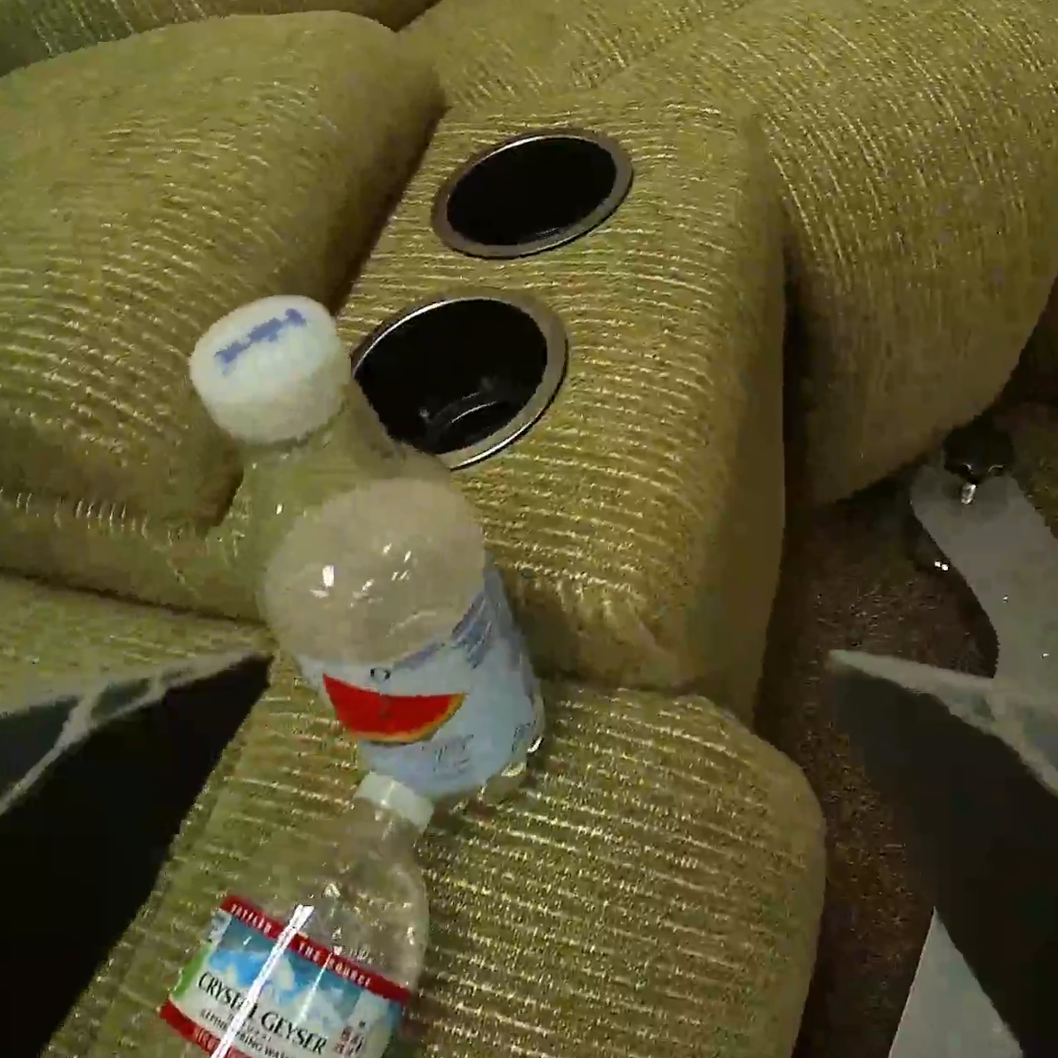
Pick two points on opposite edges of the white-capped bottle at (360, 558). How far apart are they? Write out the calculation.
Actual size ≈ 6.3 cm
Edges: (264, 620), (461, 494)
Size in pixels = √((461 - 264)² + (620 - 494)²) = 234 px
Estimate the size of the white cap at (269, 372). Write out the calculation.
Actual size ≈ 3.3 cm
Edges: (204, 402), (339, 341)
Size in pixels = √((339 - 204)² + (402 - 341)²) = 148 px
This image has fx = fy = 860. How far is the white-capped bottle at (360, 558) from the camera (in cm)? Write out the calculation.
Depth = focal length · actual size / size in pixels = 860 · 6.3 / 234 = 23.2 cm
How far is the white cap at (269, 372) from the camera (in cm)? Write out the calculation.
Depth = focal length · actual size / size in pixels = 860 · 3.3 / 148 = 19.2 cm
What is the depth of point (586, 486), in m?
0.33
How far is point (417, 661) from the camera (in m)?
0.24
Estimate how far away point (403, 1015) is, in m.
0.27
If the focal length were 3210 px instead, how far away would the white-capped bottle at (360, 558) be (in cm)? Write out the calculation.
Depth = focal length · actual size / size in pixels = 3210 · 6.3 / 234 = 86.4 cm
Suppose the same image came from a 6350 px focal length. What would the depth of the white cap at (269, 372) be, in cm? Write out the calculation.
Depth = focal length · actual size / size in pixels = 6350 · 3.3 / 148 = 141.6 cm
